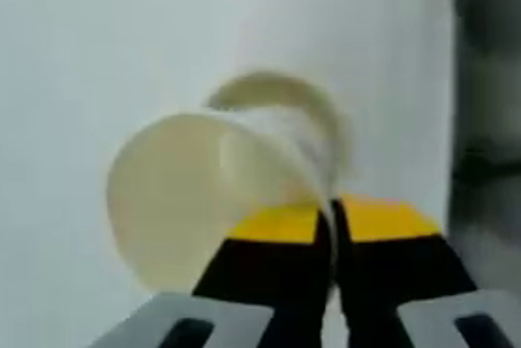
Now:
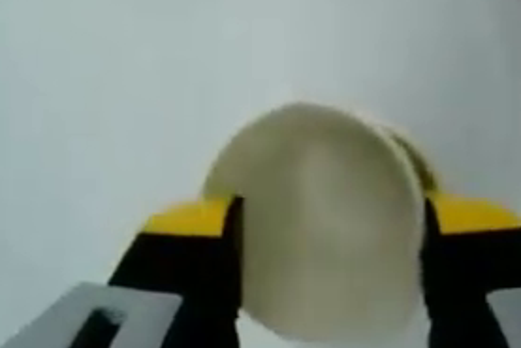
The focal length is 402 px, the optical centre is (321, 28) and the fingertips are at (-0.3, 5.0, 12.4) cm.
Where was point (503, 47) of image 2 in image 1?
[426, 37]
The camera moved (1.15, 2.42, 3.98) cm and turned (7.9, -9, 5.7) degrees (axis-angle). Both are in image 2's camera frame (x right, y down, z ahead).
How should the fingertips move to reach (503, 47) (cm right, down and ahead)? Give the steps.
Match in image 1: (426, 37)
Lens distortion: large, but it mostly cancels out here
Without the rotation = (426, 37) rotated by (-7.9, 9, -5.7) degrees = (502, 81)
Disparity in y = 81 - 47 = 34 px
Pixels from centre = 81 - 28 = 53 px
Depth = (focal length * move down - pixels from centre * move ahead) / disparity = (402 * 2.42 - 53 * 3.98) / 34 = (972.84 - 210.94) / 34 = 761.9 / 34 = 22.4 cm
Right of the camera: about 10.9 cm
Down from the camera: about 1.2 cm
Offset = (right, down, depth) - fingertips = (10.9, 1.2, 22.4) - (-0.3, 5.0, 12.4) = (11.2, -3.8, 10.0) cm
Between the fingers? no
